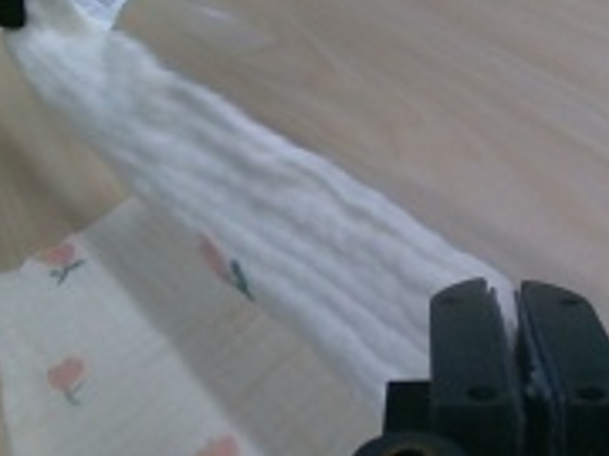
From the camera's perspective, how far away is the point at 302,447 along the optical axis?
229mm

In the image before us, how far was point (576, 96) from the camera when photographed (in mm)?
303

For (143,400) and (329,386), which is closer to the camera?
(329,386)

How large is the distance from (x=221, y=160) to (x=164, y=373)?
0.100 m

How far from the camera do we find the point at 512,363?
0.269ft

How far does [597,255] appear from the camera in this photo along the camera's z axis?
0.241 m

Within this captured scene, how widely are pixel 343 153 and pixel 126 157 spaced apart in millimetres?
117

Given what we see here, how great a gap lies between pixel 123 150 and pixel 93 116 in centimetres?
2.1

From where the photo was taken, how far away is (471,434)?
0.073m

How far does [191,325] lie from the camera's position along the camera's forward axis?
0.287m

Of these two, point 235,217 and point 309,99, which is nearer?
point 235,217

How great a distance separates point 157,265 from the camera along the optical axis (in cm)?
32.1

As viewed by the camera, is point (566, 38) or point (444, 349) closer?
point (444, 349)

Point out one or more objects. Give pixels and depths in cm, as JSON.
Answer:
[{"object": "cloth", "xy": [282, 248], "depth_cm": 18.2}]

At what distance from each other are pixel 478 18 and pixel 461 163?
0.111 meters

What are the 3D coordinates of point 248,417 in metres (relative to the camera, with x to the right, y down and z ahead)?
(-0.018, 0.063, 0.245)

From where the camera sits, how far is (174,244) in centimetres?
32.6

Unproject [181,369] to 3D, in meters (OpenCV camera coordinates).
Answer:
(-0.043, 0.052, 0.273)
